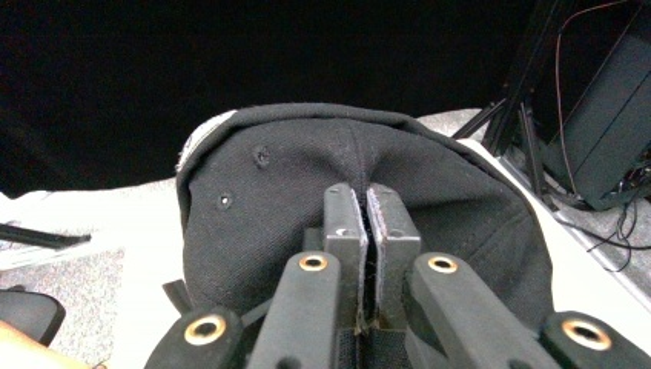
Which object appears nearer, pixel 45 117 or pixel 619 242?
pixel 45 117

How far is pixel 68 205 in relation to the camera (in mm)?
1356

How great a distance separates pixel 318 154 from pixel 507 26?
132.2 cm

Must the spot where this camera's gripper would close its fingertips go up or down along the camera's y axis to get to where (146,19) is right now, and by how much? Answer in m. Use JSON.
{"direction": "up", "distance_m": 0.433}

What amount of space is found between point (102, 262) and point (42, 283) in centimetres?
18.6

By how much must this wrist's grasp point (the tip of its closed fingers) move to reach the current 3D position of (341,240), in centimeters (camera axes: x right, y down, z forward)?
(-0.5, 0.7, -3.4)

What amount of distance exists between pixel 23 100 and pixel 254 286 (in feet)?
3.853

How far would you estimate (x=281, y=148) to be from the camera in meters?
0.127

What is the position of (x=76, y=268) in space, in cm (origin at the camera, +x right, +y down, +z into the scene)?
(-87.1, 29.4, 115.9)

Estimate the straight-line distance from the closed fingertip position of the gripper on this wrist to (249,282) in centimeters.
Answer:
4.5

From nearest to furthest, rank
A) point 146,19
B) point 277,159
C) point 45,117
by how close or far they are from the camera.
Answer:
point 277,159 < point 146,19 < point 45,117

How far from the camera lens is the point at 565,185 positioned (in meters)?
1.311

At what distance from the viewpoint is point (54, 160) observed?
1077mm

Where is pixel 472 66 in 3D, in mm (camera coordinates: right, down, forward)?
(549, -438, 1239)

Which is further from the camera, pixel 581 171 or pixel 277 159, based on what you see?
pixel 581 171

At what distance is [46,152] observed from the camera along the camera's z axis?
1053 mm

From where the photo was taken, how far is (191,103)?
1051 millimetres

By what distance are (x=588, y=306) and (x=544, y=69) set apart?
1.129 metres

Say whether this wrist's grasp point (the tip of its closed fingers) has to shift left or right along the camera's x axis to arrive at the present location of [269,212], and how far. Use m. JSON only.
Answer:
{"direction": "left", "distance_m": 0.029}

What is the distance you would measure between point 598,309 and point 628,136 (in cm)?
99.3

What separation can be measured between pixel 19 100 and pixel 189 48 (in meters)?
0.491

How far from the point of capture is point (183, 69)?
0.971 m

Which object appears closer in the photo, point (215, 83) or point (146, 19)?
point (146, 19)

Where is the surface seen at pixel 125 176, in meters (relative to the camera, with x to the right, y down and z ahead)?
(-0.713, -0.029, 1.185)

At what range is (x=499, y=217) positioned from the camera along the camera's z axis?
143 mm

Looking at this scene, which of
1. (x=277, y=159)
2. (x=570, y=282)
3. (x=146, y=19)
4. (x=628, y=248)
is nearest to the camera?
(x=277, y=159)

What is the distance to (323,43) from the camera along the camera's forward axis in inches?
40.55
